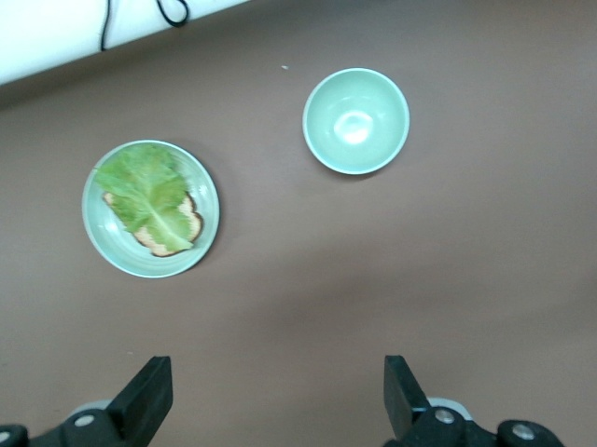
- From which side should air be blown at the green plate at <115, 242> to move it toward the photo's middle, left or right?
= left
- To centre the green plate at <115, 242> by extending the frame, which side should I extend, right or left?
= left
